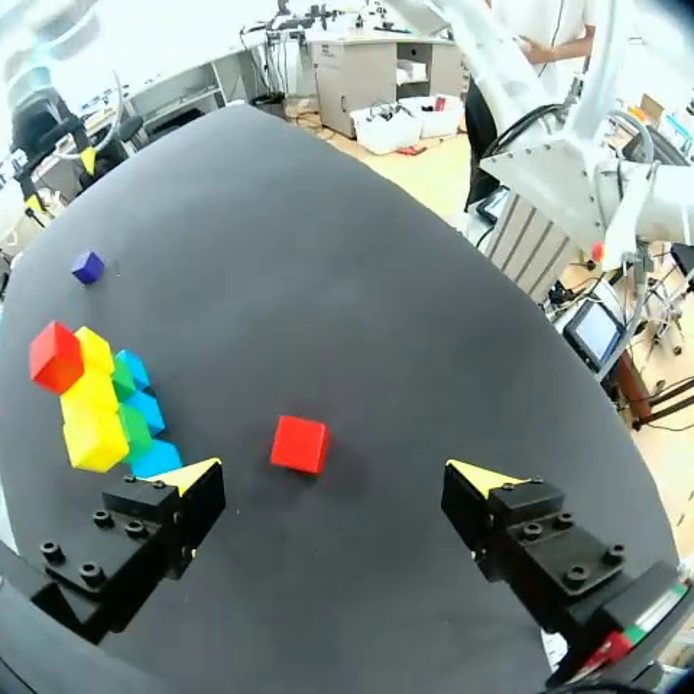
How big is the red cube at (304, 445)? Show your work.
True size ≈ 3.3 cm
Edge pixels: (275, 438), (326, 450)
Apparent size = √((326 - 275)² + (450 - 438)²) = 52 px
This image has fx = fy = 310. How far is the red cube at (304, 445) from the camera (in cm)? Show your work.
Depth = focal length × true size / apparent size = 310 × 3.3 / 52 = 19.7 cm
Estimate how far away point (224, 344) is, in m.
0.250
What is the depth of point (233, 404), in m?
0.227
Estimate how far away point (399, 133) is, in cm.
151.3
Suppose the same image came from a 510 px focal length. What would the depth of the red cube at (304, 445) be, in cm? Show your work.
Depth = focal length × true size / apparent size = 510 × 3.3 / 52 = 32.4 cm
